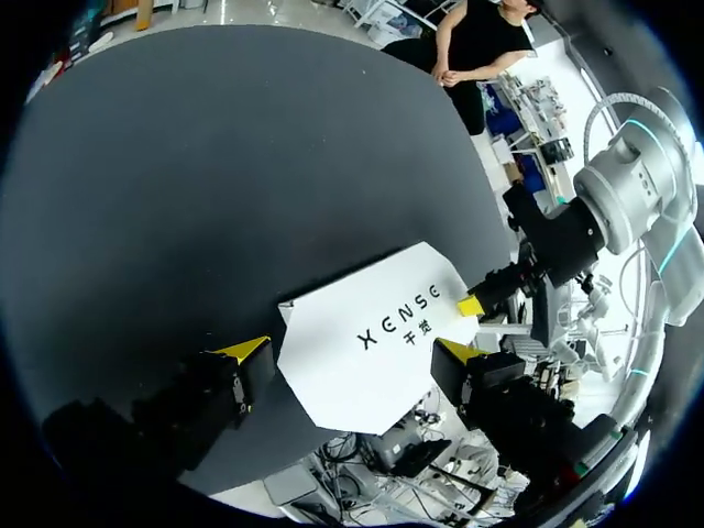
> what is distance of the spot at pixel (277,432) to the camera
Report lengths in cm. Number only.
19.1
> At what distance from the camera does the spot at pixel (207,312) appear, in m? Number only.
0.182
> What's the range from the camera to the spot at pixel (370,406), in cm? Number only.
19.1
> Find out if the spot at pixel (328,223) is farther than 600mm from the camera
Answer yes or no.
no
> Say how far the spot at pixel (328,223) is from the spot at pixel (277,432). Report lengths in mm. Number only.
249
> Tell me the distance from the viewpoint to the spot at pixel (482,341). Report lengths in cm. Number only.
155.0
